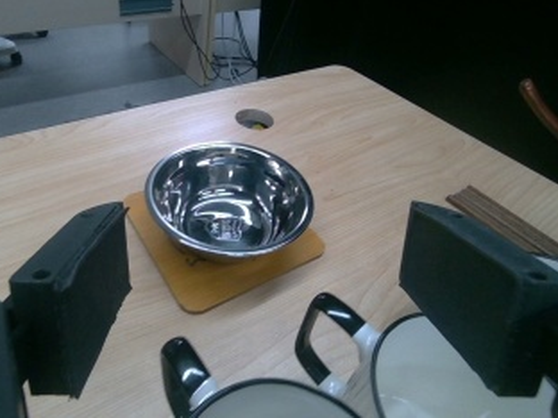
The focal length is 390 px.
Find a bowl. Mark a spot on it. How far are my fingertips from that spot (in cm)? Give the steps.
Where the fingertips would meet: pixel (257, 228), depth ~ 11.4 cm
Bowl: pixel (228, 193), depth ~ 35.7 cm
Ahead = object depth - fingertip depth = 35.7 - 11.4 = 24.3 cm
Right of the fingertips ~ -0.7 cm
Down from the fingertips ~ -1.6 cm
Straight-line distance = sqrt(ahead**2 + right**2 + down**2) = sqrt(24.3**2 + (-0.7)**2 + (-1.6)**2) = 24.4 cm
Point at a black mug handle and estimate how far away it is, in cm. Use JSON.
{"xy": [185, 370], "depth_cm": 17.1}
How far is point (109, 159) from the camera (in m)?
0.405
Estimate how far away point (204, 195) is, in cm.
35.2
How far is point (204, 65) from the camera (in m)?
1.718
